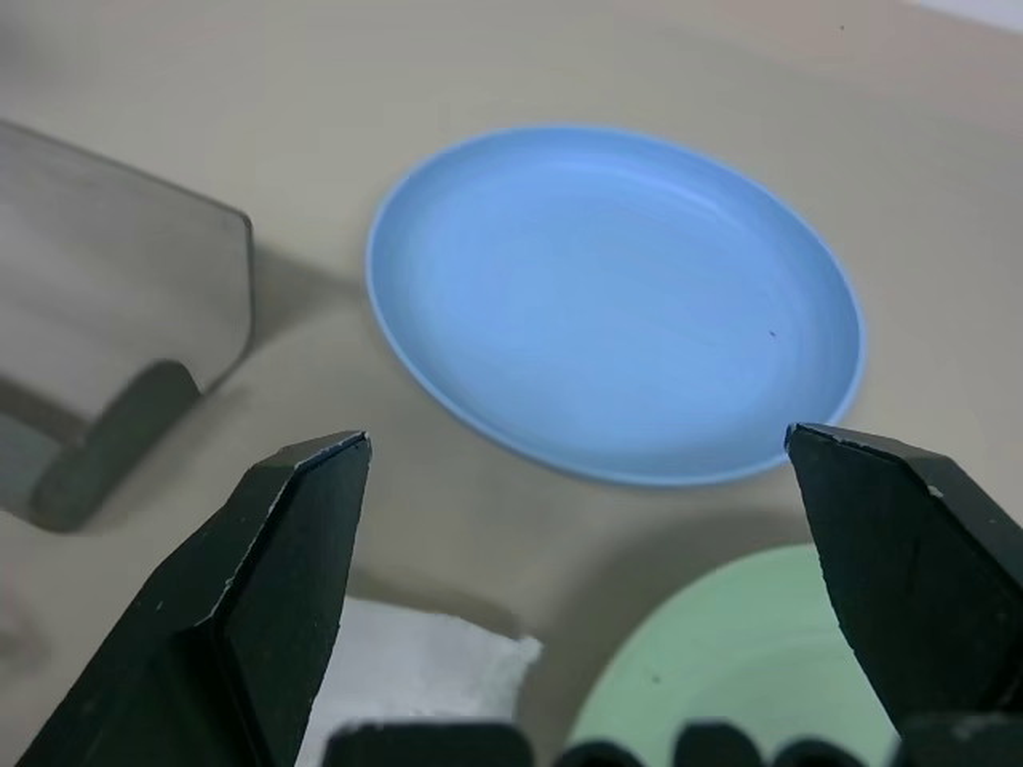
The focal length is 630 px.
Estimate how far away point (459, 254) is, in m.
0.262
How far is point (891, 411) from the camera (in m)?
0.247
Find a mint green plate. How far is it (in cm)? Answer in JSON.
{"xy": [747, 647], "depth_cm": 17.8}
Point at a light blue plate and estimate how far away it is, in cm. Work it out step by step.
Position in the image: (598, 294)
Endpoints: (375, 226), (856, 386)
Size in pixels = sqrt((856 - 375)**2 + (386 - 226)**2) = 507 px
Actual size ~ 19.2 cm
Depth = focal length * actual size / size in pixels = 630 * 19.2 / 507 = 23.9 cm
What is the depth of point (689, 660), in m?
0.173
